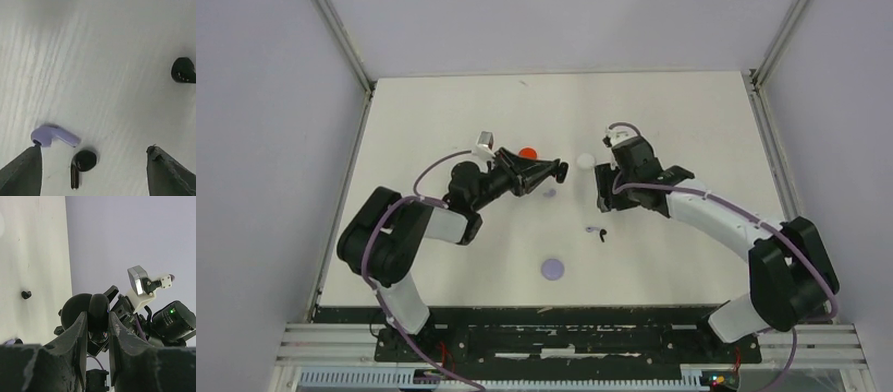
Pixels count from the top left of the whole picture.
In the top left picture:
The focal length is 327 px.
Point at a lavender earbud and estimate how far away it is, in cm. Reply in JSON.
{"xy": [54, 135], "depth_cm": 22.8}
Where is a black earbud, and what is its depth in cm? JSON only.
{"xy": [81, 162], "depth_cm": 22.7}
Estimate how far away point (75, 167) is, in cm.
23.1
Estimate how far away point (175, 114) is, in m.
0.216
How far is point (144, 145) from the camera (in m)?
0.225
